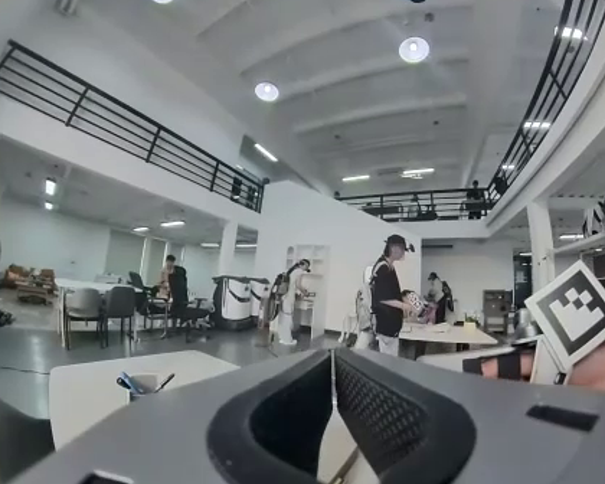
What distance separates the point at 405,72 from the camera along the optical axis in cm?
392.4

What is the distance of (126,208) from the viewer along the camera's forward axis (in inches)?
176.39

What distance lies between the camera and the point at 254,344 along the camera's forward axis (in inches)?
130.12

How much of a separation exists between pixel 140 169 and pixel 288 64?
3978 millimetres

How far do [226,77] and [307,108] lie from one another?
92.35 inches

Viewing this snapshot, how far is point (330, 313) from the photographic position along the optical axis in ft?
13.650

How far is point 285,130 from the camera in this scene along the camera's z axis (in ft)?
21.096

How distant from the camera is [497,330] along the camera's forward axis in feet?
13.560

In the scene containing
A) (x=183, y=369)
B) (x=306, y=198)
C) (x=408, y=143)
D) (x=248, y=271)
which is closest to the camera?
(x=183, y=369)

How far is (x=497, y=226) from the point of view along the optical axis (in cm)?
344.4

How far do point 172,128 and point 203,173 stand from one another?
112.9cm

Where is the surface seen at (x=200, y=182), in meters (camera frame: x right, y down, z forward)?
(-2.192, -1.267, 4.393)

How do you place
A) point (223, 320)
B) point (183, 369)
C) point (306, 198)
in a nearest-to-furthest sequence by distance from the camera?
point (183, 369) → point (223, 320) → point (306, 198)

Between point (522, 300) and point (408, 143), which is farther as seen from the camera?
point (408, 143)

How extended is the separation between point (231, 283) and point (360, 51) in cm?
559.2

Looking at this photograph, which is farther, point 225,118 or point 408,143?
point 408,143

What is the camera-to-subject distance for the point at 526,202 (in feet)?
7.181

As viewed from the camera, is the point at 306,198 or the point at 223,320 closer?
the point at 223,320

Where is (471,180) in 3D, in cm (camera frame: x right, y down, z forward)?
(604.0, -221.3, 625.5)

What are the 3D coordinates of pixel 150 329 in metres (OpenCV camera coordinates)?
(-2.653, 1.503, 3.272)

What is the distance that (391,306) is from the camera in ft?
5.339

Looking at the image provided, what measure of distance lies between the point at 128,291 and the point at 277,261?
9.957ft

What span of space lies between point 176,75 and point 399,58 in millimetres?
4777
